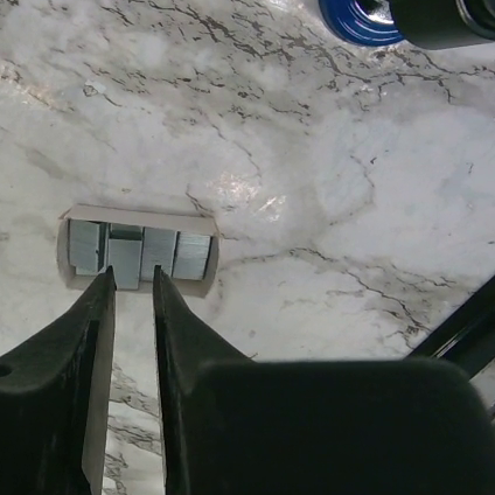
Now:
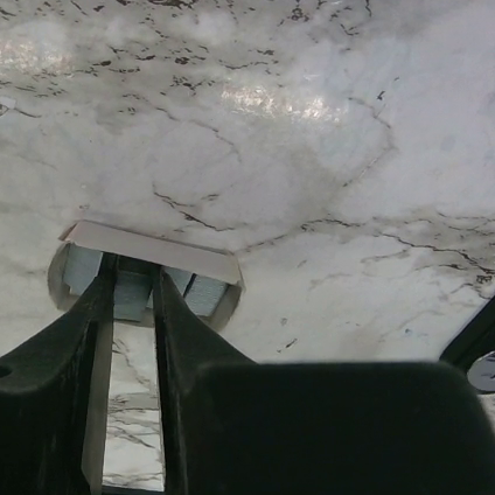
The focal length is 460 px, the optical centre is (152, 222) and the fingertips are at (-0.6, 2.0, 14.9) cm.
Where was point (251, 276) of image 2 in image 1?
[238, 285]
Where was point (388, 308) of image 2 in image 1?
[336, 340]
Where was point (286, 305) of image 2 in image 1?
[259, 319]
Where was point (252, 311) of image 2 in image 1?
[229, 318]
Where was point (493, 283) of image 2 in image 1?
[418, 335]
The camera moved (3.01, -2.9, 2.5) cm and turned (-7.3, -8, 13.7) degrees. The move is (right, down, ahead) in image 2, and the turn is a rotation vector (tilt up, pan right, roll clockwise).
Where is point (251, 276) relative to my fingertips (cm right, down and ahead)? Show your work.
Match in image 1: (238, 285)
Lens distortion: small
With the camera's turn undone = (238, 285) rotated by (7.3, 8, -13.7) degrees = (311, 197)
Disparity in y = 197 - 276 = -79 px
Pixels from centre = 197 - 222 = -25 px
Depth = (focal length * move down - pixels from centre * move ahead) / disparity = (460 * (-2.9) - (-25) * 2.5) / (-79) = (-1334 - (-62.5)) / (-79) = -1271.5 / (-79) = 16.1 cm
Right of the camera = (x - centre x) * depth / focal length = (251 - 152) * 16.1 / 460 = 3.5 cm
Down from the camera = (y - centre y) * depth / focal length = (276 - 222) * 16.1 / 460 = 1.9 cm
Offset = (right, down, depth) - fingertips = (3.5, 1.9, 16.1) - (-0.6, 2.0, 14.9) = (4.1, -0.1, 1.2) cm
Between the fingers? maybe
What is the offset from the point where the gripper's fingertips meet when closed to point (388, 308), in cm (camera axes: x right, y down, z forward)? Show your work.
Match in image 1: (336, 340)
Lens distortion: small
With the camera's turn undone = (336, 340) rotated by (7.3, 8, -13.7) degrees = (428, 229)
Disparity in y = 229 - 308 = -79 px
Pixels from centre = 229 - 222 = 7 px
Depth = (focal length * move down - pixels from centre * move ahead) / disparity = (460 * (-2.9) - 7 * 2.5) / (-79) = (-1334 - 17.5) / (-79) = -1351.5 / (-79) = 17.1 cm
Right of the camera = (x - centre x) * depth / focal length = (388 - 152) * 17.1 / 460 = 8.8 cm
Down from the camera = (y - centre y) * depth / focal length = (308 - 222) * 17.1 / 460 = 3.2 cm
Offset = (right, down, depth) - fingertips = (8.8, 3.2, 17.1) - (-0.6, 2.0, 14.9) = (9.4, 1.2, 2.2) cm
Between the fingers? no
